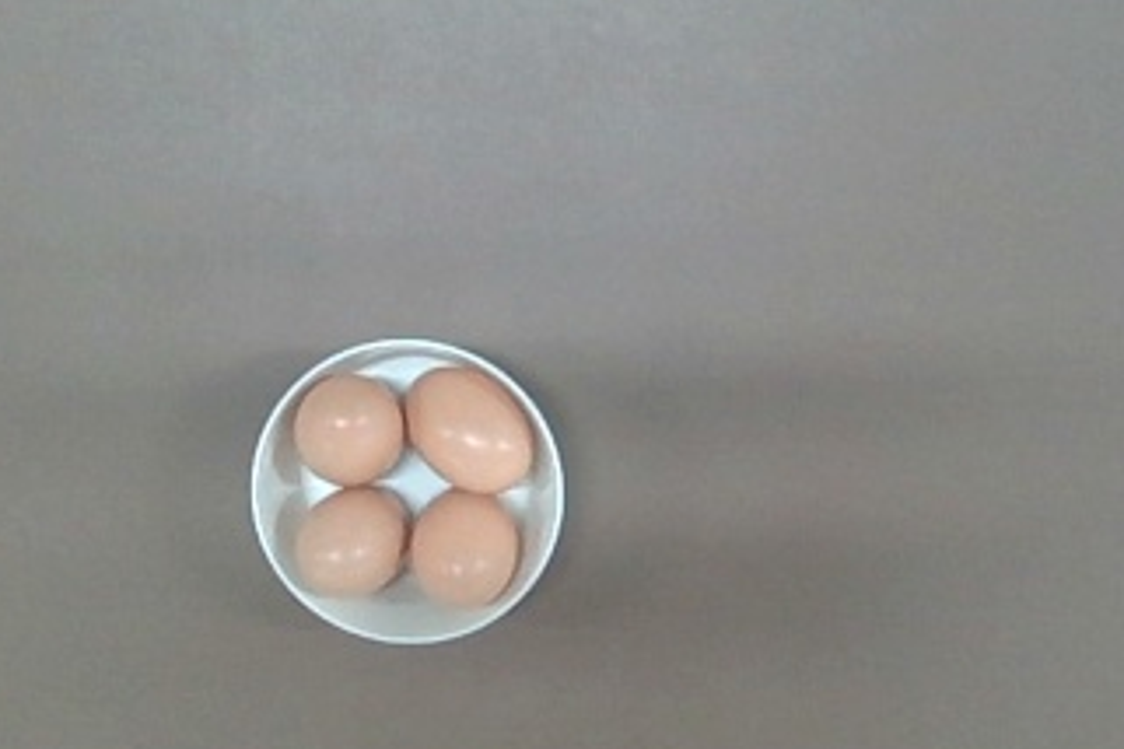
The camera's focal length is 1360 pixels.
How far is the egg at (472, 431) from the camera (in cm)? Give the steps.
Actual size: about 5.5 cm
Opposite edges: (419, 378), (520, 480)
Apparent size = sqrt((520 - 419)^2 + (480 - 378)^2) = 144 px
Distance from the camera = focal length * actual size / apparent size = 1360 * 5.5 / 144 = 51.9 cm
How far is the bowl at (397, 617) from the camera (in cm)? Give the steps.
Actual size: about 12.1 cm
Opposite edges: (253, 491), (562, 491)
Apparent size = 562 - 253 = 309 px
Distance from the camera = focal length * actual size / apparent size = 1360 * 12.1 / 309 = 53.3 cm
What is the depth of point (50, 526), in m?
0.571
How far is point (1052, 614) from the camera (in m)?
0.574
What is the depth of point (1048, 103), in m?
0.542
